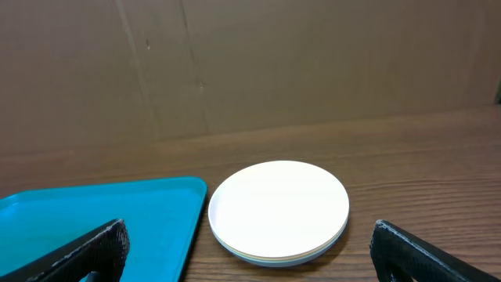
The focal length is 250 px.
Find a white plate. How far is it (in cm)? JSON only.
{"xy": [279, 206], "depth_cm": 35.8}
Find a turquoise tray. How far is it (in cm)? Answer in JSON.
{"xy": [49, 215], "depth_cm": 42.7}
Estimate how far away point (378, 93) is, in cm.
57.1
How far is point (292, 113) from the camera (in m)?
0.61
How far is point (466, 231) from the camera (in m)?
0.28
